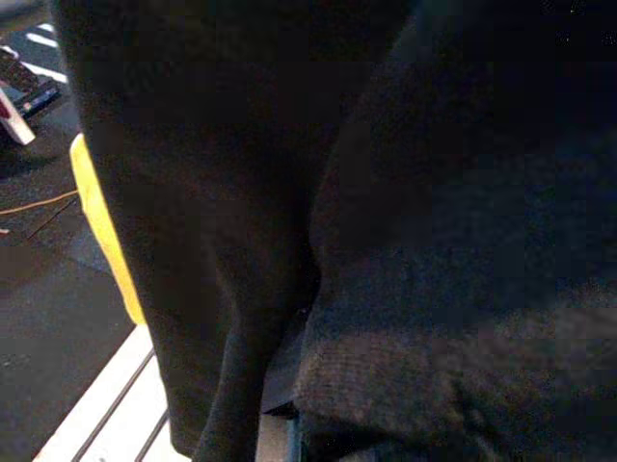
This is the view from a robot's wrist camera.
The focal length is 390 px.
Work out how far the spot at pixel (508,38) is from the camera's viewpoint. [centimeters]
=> 7.2 cm.
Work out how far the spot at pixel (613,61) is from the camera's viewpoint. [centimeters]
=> 6.9 cm.
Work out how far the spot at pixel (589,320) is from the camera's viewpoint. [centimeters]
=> 7.0 cm.
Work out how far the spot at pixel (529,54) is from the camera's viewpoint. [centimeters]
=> 7.2 cm.
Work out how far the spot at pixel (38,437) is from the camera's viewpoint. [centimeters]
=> 78.2 cm.
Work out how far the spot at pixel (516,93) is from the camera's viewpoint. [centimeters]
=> 7.3 cm.
